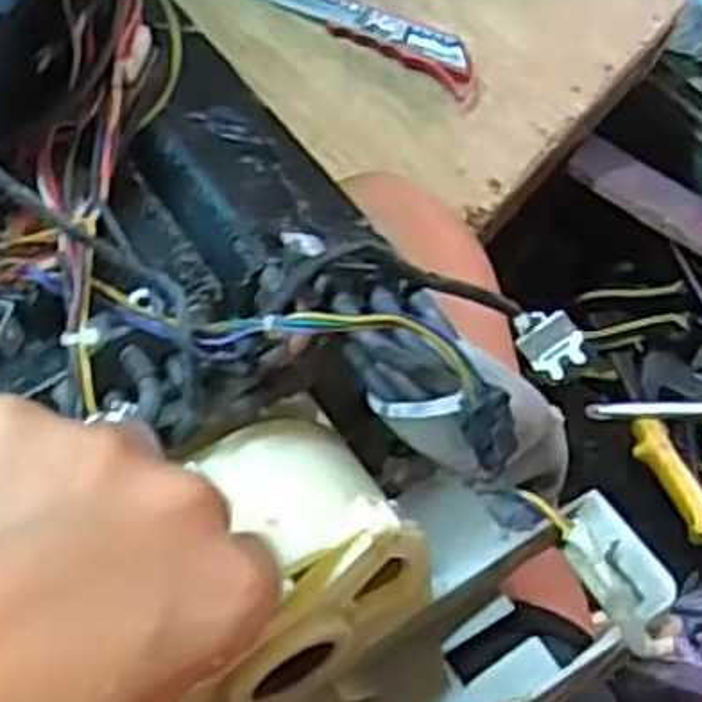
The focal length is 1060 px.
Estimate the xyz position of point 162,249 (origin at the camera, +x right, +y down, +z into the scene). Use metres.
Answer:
(-0.056, -0.030, 0.313)

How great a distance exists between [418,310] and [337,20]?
0.40m

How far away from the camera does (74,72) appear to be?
12.08 inches

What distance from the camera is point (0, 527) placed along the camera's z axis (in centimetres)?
19.9

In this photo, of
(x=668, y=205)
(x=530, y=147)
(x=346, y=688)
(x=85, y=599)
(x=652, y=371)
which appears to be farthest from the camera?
(x=652, y=371)

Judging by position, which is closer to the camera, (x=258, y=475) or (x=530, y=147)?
(x=258, y=475)

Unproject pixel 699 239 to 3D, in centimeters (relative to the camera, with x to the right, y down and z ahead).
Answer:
(24.7, -8.0, 76.8)

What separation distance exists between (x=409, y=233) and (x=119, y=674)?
33.5 centimetres

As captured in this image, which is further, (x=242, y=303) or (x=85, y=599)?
(x=242, y=303)

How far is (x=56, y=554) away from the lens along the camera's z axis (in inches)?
7.93

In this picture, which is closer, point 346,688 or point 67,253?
point 67,253

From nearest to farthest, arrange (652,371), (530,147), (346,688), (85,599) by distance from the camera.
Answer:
1. (85,599)
2. (346,688)
3. (530,147)
4. (652,371)

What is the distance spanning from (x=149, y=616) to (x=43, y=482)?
1.29 inches

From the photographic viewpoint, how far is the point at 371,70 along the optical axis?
699 mm

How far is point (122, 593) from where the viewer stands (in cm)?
20.4

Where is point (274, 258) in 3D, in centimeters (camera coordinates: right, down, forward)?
(-2.3, -2.8, 31.9)

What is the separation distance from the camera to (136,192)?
32.5 centimetres

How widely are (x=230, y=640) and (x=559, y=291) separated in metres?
0.72

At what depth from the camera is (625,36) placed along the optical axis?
0.71 meters

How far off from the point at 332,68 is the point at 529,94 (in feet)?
0.43

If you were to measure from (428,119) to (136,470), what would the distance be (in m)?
0.52

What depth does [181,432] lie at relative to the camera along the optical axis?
0.985ft

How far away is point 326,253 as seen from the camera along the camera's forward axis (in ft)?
1.05
